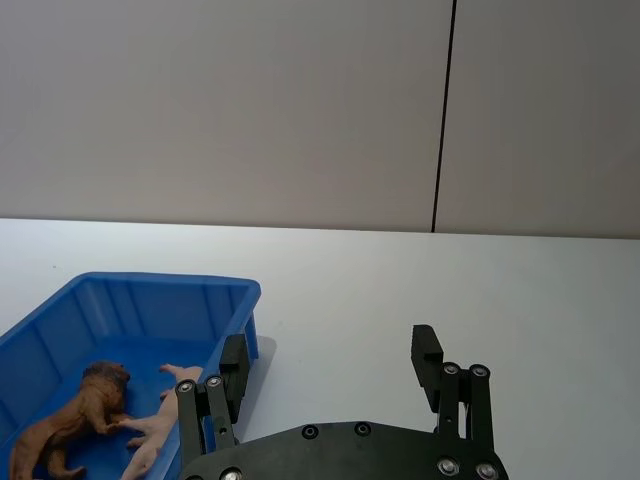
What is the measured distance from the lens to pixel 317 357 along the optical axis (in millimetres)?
363

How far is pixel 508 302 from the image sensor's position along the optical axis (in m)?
0.418

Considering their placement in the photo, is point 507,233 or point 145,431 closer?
point 145,431

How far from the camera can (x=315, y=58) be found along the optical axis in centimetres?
48.6

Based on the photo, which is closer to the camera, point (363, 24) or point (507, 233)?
point (363, 24)

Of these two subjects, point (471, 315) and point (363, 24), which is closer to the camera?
point (471, 315)

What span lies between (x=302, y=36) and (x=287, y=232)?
25.9 cm

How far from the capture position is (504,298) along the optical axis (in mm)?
423

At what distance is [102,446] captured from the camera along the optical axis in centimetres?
28.5

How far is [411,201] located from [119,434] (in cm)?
43.0

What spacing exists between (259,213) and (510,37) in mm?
393

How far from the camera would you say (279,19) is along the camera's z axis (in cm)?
47.2

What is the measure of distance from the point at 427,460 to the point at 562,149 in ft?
1.643

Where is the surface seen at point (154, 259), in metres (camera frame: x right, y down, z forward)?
(-0.220, 0.025, 0.527)

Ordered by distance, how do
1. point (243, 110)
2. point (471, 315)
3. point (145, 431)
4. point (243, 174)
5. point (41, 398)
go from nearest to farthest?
point (145, 431), point (41, 398), point (471, 315), point (243, 110), point (243, 174)

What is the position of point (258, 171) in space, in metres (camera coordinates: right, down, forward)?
(-0.086, -0.100, 0.568)

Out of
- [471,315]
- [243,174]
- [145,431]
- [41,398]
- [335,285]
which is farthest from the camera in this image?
[243,174]

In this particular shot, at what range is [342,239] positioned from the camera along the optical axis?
55.2 centimetres

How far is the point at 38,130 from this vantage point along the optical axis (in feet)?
1.929

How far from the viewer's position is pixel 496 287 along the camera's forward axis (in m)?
0.441

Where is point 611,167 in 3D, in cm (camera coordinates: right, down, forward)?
(36.3, -9.1, 48.3)

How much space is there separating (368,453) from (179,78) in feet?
1.757

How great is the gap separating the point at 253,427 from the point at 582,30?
0.517 m
